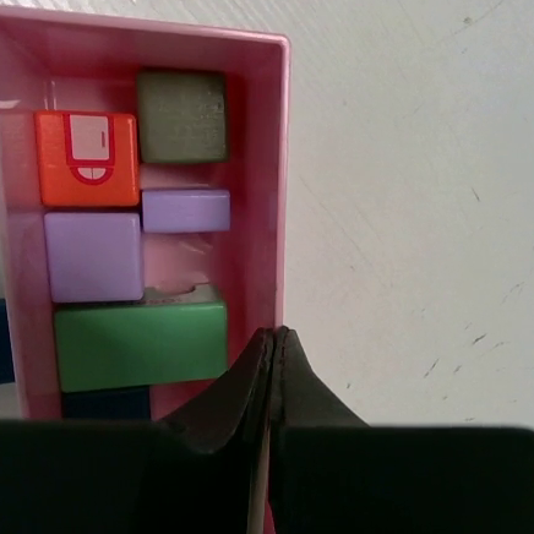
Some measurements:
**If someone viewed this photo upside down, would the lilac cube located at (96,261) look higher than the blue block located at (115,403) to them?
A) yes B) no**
B

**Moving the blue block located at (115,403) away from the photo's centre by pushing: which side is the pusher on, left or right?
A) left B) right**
B

